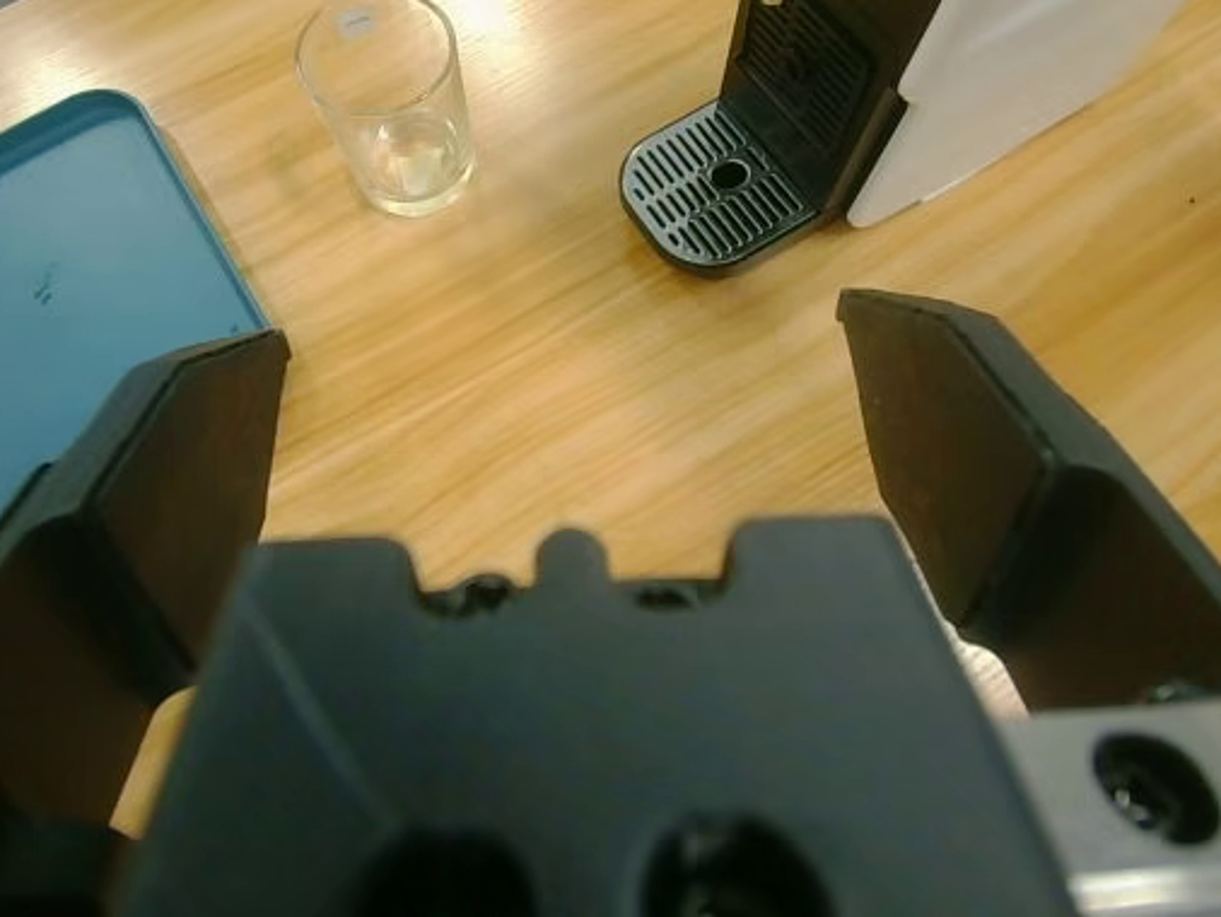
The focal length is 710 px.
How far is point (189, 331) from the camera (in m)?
0.365
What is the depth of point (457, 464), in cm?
33.7
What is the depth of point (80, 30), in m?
0.437
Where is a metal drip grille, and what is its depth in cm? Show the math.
Pixel: (705, 191)
Edge pixels: (656, 133), (757, 252)
Span in pixels = √((757 - 656)² + (252 - 133)²) = 156 px
Physical span ≈ 8.2 cm
Distance = focal length × physical span / span in pixels = 710 × 8.2 / 156 = 37.3 cm
